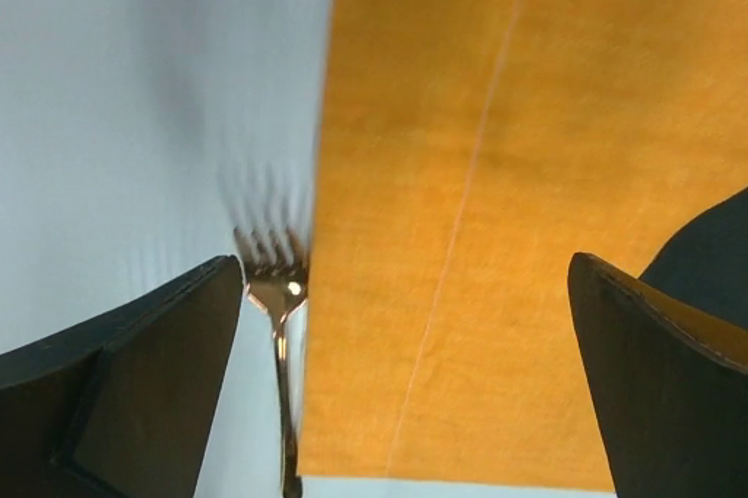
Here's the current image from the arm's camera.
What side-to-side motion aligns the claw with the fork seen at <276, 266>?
The sideways correction needed to align the end effector with the fork seen at <276, 266> is 4.5 cm to the left.

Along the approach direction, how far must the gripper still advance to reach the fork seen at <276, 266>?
Ignoring sideways offset, the fork seen at <276, 266> is ahead of the fingertips along the gripper's pointing direction by 3.1 cm.

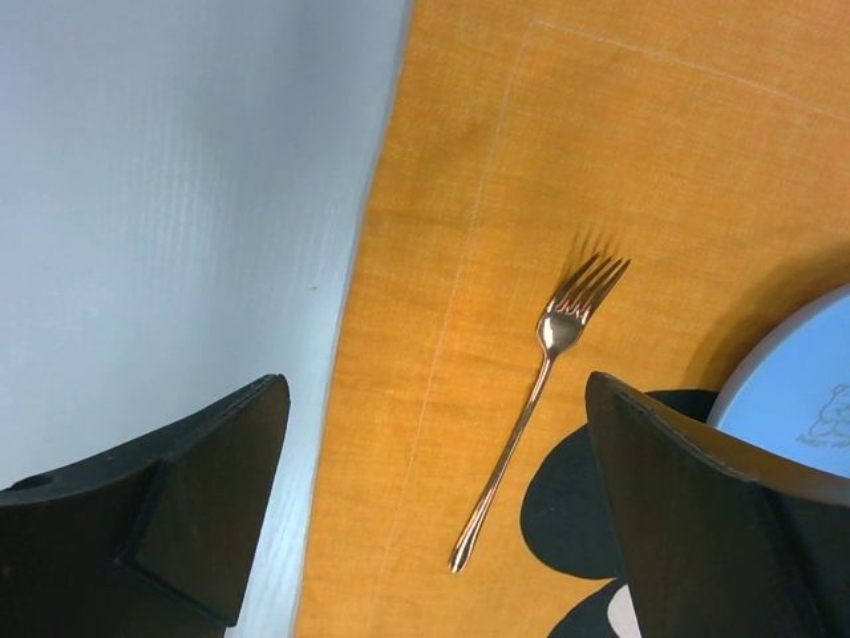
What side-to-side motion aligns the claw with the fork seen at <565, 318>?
The sideways correction needed to align the end effector with the fork seen at <565, 318> is 6.2 cm to the right.

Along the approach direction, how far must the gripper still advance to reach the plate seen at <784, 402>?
Ignoring sideways offset, the plate seen at <784, 402> is ahead of the fingertips along the gripper's pointing direction by 6.9 cm.

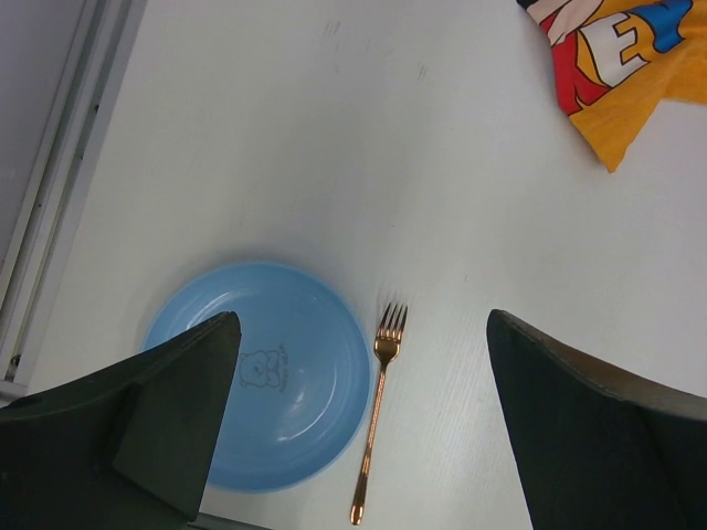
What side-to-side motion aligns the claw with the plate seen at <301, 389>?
The sideways correction needed to align the end effector with the plate seen at <301, 389> is 5.5 cm to the left.

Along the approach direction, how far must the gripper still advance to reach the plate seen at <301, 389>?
Ignoring sideways offset, the plate seen at <301, 389> is ahead of the fingertips along the gripper's pointing direction by 8.5 cm.

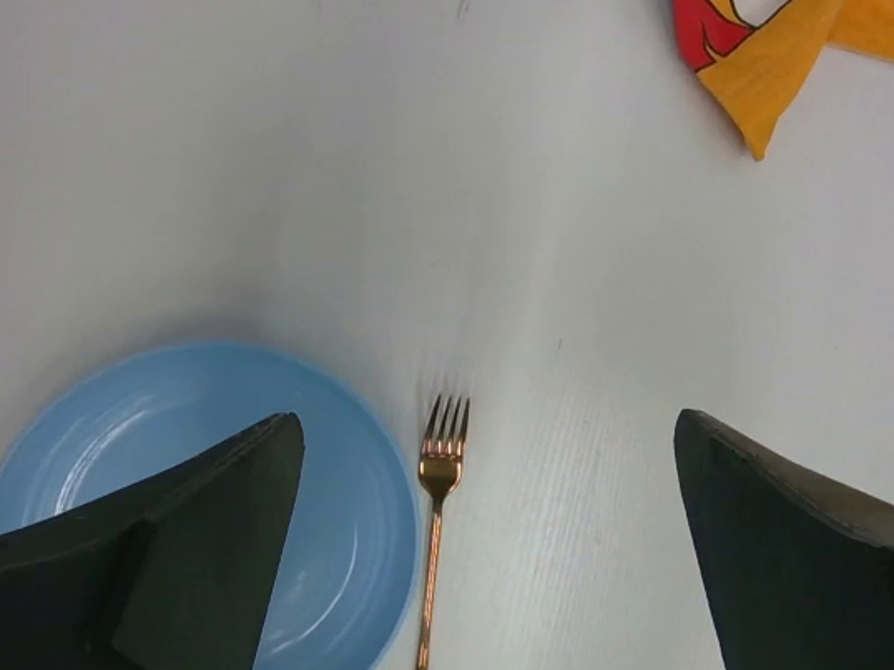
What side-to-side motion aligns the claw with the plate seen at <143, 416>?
The sideways correction needed to align the end effector with the plate seen at <143, 416> is 16.7 cm to the left.

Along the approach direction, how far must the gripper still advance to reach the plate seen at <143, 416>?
Ignoring sideways offset, the plate seen at <143, 416> is ahead of the fingertips along the gripper's pointing direction by 9.3 cm.

